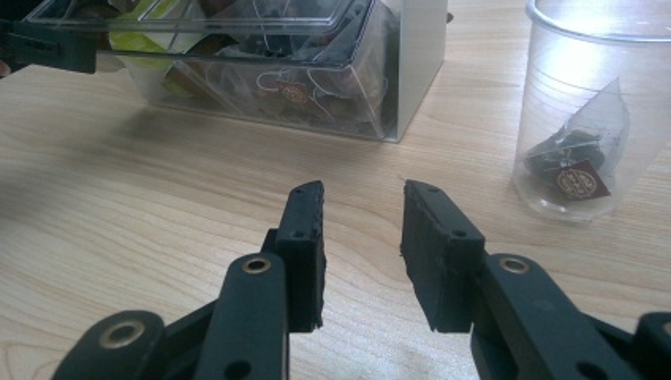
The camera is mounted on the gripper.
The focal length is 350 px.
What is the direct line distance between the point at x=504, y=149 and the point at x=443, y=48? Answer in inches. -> Roughly 4.9 inches.
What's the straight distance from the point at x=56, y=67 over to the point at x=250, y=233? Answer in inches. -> I'd say 6.4 inches.
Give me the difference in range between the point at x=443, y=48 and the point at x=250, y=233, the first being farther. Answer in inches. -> Roughly 3.7 inches.
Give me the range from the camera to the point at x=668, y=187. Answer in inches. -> It's roughly 6.8 inches from the lens.
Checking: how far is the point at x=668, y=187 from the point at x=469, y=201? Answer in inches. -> 3.8 inches or so.
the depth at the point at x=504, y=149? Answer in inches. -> I'd estimate 8.4 inches.
